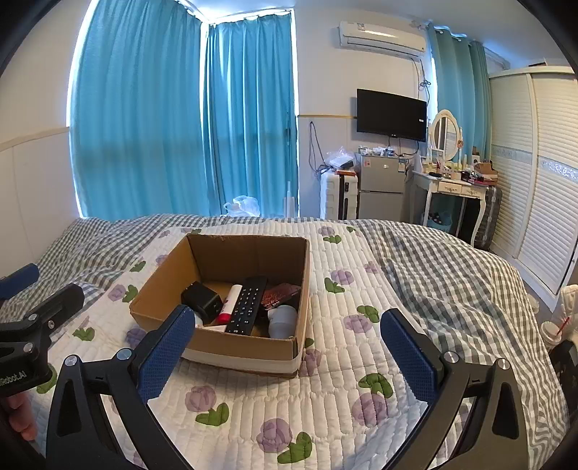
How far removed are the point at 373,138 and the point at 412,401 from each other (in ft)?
7.071

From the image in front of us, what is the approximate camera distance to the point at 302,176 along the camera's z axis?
84.01 inches

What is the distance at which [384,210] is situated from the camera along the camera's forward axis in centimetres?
178.9

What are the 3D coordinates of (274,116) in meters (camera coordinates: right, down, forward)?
(-0.141, -1.251, 1.960)

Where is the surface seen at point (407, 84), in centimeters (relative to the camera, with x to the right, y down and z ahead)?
(116.7, -156.3, 153.9)

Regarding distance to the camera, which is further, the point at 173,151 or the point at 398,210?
the point at 398,210

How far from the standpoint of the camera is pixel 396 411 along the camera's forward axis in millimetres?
174

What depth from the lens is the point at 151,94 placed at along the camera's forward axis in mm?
1057

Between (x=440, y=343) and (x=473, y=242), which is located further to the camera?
(x=473, y=242)

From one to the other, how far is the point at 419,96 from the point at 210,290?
95.40 inches

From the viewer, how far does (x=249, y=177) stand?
2.239m

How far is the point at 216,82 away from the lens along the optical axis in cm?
178.7

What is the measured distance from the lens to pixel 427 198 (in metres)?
1.585

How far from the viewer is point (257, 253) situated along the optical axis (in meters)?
0.378

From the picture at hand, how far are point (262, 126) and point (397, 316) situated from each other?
2264 millimetres

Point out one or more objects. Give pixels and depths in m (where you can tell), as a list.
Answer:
- dressing table (455, 188): 1.505 m
- open cardboard box (231, 349): 0.221 m
- black adapter block (202, 300): 0.332 m
- black remote (247, 306): 0.320 m
- straw (565, 323)
- white floral quilt (325, 398): 0.221 m

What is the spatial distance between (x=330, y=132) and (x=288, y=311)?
199.6cm

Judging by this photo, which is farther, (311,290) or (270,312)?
(311,290)
